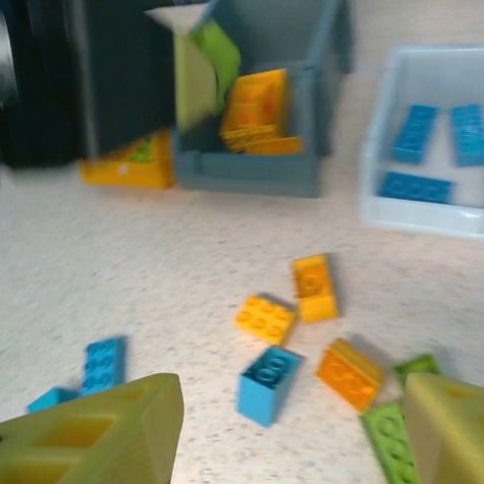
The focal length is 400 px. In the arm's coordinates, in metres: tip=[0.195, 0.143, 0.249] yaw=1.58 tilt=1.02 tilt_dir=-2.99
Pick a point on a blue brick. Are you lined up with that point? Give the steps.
Blue brick: pixel (267, 380)
Spot straight below the gripper: (366, 453)
Offset right in the picture ≈ -0.070 m
Offset up in the picture ≈ 0.051 m
Picture right, in the arm's axes = (cos(yaw), sin(yaw)) = (cos(1.58), sin(1.58)) = (-0.009, 1.000)
Picture up, in the arm's axes = (-sin(yaw), cos(yaw)) = (-1.000, -0.009)
Move = offset right × picture right + offset up × picture up = -0.070 × (-0.009, 1.000) + 0.051 × (-1.000, -0.009) = (-0.050, -0.070) m
New position = tip + move = (0.195, 0.143) + (-0.050, -0.070) = (0.145, 0.073) m
Length of the move = √((-0.050)² + (-0.070)²) = 0.086 m
Lined up (within 0.02 m)? 0.086 ≥ 0.02, so no
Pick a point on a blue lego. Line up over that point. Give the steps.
Blue lego: pixel (471, 141)
Spot straight below the gripper: (366, 453)
Offset right in the picture ≈ 0.130 m
Offset up in the picture ≈ 0.263 m
Picture right, in the arm's axes = (cos(yaw), sin(yaw)) = (cos(1.58), sin(1.58)) = (-0.009, 1.000)
Picture up, in the arm's axes = (-sin(yaw), cos(yaw)) = (-1.000, -0.009)
Move = offset right × picture right + offset up × picture up = 0.130 × (-0.009, 1.000) + 0.263 × (-1.000, -0.009) = (-0.264, 0.128) m
New position = tip + move = (0.195, 0.143) + (-0.264, 0.128) = (-0.069, 0.271) m
Length of the move = √((-0.264)² + 0.128²) = 0.293 m
Already lined up (within 0.02 m)? 0.293 ≥ 0.02, so no
